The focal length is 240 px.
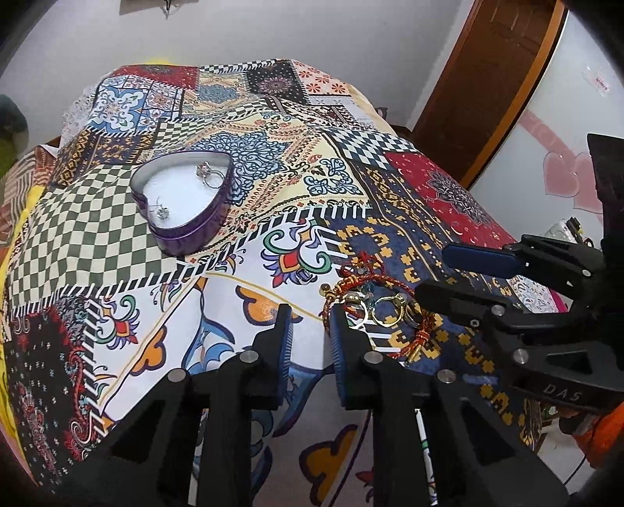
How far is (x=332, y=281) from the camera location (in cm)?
14.8

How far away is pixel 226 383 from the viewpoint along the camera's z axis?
6.3 centimetres

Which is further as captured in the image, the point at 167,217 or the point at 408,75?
the point at 408,75

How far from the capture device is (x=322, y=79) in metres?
0.56

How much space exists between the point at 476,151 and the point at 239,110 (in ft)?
5.60

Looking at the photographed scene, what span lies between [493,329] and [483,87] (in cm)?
199.4

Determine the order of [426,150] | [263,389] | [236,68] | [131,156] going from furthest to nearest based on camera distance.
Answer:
[426,150], [236,68], [131,156], [263,389]

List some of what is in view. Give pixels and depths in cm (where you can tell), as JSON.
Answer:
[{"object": "purple heart tin", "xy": [187, 203], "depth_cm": 17.0}, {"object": "red cord bracelet", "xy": [374, 279]}]

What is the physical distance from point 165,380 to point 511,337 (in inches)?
5.19

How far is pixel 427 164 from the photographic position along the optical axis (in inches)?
12.72

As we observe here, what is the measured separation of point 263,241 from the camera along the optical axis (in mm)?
159

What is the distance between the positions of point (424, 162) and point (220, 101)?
455 mm

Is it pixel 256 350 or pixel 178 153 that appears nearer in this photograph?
pixel 256 350

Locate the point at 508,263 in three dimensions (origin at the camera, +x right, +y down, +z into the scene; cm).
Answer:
(12.2, 0.7, 11.3)

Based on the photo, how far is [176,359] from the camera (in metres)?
0.12

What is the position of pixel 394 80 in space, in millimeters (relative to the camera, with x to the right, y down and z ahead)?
(640, -1342, 1449)

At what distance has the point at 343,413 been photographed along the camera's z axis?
0.09 metres

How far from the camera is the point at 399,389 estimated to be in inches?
2.40
